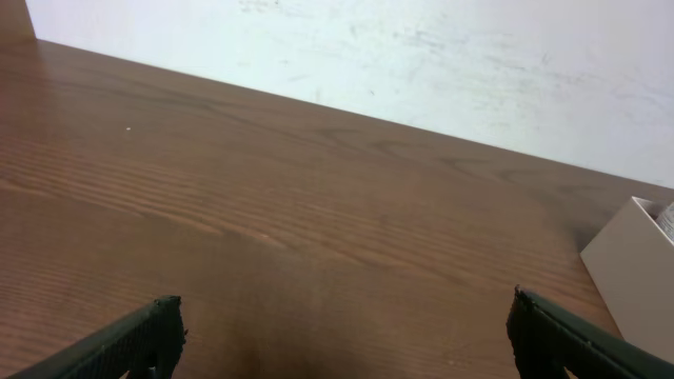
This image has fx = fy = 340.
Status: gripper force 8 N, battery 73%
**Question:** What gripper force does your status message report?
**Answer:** The reported gripper force is 8 N.

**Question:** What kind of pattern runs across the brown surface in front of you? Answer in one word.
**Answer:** Woodgrain

**Question:** Please report the distance between the lens and the spot at pixel 555,179. Give it in inches. Just the number.
**Answer:** 22.3

**Question:** What's the distance from my viewpoint to the spot at pixel 405,42? Give it in inches. Just the number.
**Answer:** 20.8

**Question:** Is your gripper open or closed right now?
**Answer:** My gripper is open, with its two fingers spread wide apart.

**Question:** How far into the scene is the spot at pixel 398,223, counting from the camera? Give it in inches. Just the number.
**Answer:** 15.2

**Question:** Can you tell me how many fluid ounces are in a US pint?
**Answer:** 16 US fluid ounces

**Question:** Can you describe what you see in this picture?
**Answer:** Two black gripper fingers reach over a mostly bare brown wooden surface, with a pale wall behind it and part of a light-coloured box at the right edge.

**Question:** which is deeper the spot at pixel 236,241 or the pale wall at 422,53
**Answer:** pale wall at 422,53

